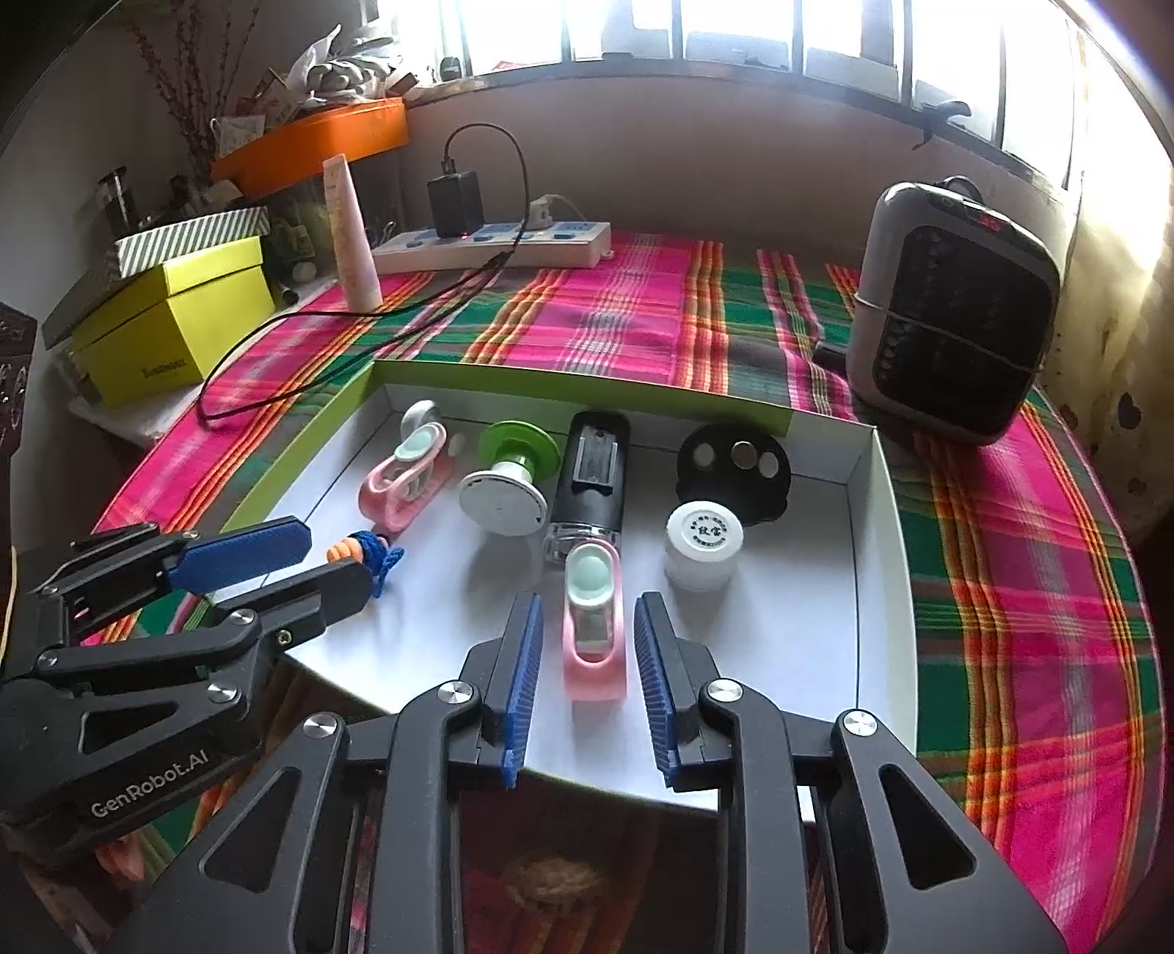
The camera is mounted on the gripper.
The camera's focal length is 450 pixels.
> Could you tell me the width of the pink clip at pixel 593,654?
about 0.017 m
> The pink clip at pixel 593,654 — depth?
about 0.122 m
